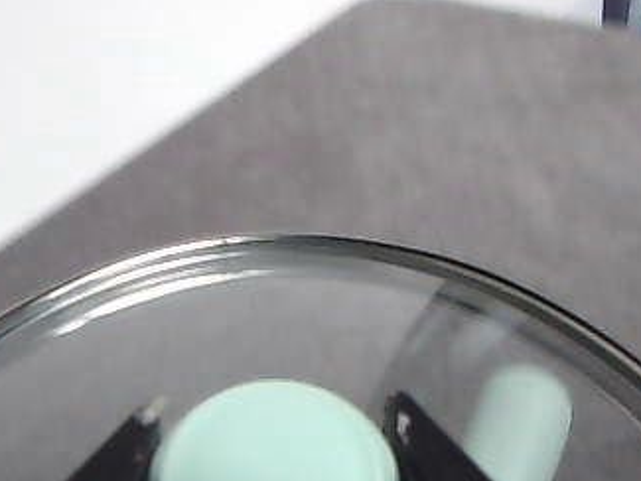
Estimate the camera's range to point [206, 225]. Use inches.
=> 22.8 inches
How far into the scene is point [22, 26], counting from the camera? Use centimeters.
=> 54.3 centimeters
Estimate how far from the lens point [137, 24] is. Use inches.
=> 24.4 inches
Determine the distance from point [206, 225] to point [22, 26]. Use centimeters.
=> 16.9 centimeters
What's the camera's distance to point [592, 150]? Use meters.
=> 0.616 meters
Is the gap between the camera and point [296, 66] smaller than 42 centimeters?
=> no
